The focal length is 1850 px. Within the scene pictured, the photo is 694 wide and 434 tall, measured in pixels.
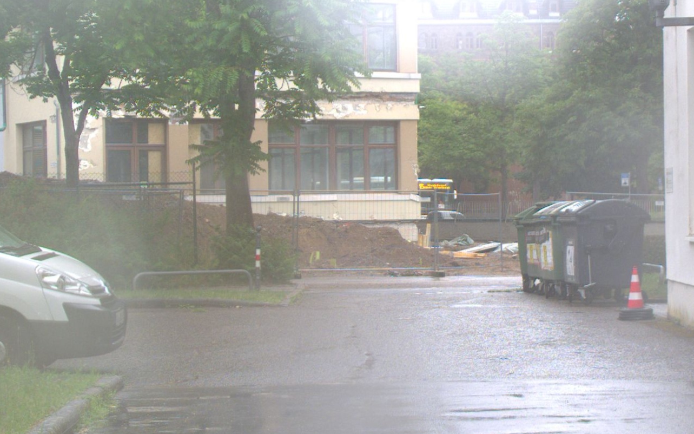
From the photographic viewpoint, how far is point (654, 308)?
2214cm

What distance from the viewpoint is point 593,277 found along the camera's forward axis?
25.6 metres

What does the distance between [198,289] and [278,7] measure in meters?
5.45

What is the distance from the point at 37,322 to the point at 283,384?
223 cm

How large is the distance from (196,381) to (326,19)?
15.9m

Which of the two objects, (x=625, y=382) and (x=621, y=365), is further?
(x=621, y=365)

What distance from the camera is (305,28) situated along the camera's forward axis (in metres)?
30.9

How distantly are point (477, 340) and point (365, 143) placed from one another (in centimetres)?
4471

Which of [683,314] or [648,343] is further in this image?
[683,314]

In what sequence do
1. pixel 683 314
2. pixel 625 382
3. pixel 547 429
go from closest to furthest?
pixel 547 429
pixel 625 382
pixel 683 314

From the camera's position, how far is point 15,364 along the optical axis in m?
15.6

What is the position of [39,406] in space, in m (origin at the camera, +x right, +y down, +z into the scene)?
(-2.17, 1.32, 13.00)

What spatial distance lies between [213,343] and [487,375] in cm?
475

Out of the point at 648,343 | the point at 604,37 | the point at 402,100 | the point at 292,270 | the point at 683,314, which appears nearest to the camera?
the point at 648,343

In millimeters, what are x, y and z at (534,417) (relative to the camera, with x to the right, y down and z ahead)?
(1314, 1399, 13084)

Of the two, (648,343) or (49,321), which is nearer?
(49,321)

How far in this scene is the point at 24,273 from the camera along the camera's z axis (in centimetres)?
1579

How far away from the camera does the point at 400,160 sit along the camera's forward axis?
64988mm

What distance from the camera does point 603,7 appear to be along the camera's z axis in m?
72.8

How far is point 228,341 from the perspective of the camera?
20.4 meters

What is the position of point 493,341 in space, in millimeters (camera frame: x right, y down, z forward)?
(1541, 1301, 19589)

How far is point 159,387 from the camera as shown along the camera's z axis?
15.9 meters

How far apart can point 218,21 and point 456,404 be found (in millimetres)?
23843
